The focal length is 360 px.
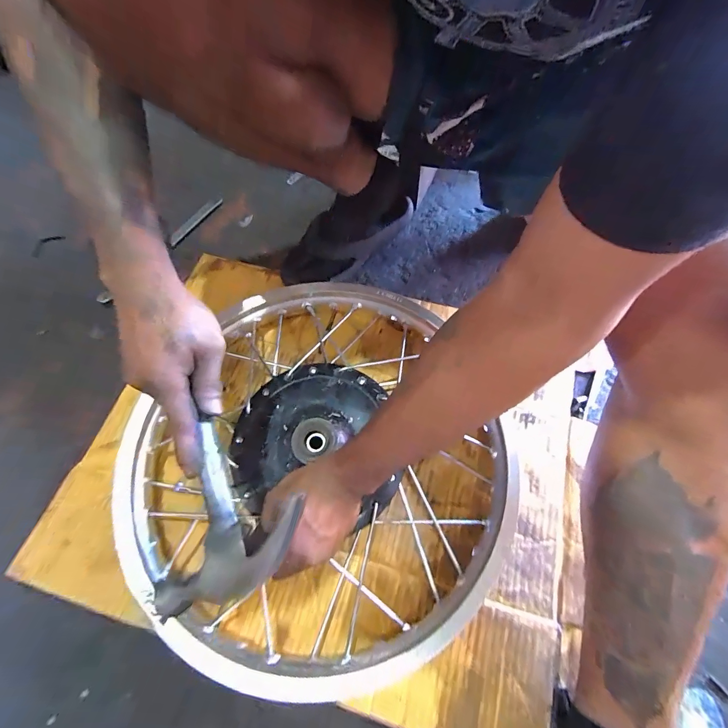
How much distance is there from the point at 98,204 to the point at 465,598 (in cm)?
46.5

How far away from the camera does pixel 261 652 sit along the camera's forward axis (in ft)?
1.212

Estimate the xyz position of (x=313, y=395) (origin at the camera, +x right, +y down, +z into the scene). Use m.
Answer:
(-0.059, 0.038, 0.419)

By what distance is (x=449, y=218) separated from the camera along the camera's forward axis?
640 mm

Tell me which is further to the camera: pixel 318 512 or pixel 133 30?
pixel 318 512

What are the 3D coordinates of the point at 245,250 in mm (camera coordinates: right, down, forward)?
(-209, -199, 625)

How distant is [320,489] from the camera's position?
318 millimetres

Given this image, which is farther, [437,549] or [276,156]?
[437,549]

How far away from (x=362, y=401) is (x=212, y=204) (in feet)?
1.625

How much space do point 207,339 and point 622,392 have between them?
0.345 metres

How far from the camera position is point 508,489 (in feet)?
1.272

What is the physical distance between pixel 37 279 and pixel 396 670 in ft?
3.210

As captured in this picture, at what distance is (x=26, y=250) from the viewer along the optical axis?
0.768 metres

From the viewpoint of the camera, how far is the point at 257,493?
0.376 metres

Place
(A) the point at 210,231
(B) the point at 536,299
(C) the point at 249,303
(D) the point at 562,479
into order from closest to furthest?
(B) the point at 536,299 → (D) the point at 562,479 → (C) the point at 249,303 → (A) the point at 210,231

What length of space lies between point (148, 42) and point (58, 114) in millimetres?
137

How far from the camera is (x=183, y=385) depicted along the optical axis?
0.274 meters

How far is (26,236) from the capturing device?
0.770 meters

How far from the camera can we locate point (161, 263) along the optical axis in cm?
28.3

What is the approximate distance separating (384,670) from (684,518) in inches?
11.05

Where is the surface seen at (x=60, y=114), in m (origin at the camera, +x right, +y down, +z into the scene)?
(-0.219, -0.180, 0.256)

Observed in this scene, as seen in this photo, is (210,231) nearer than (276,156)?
No

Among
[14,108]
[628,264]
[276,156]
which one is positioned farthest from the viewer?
[14,108]
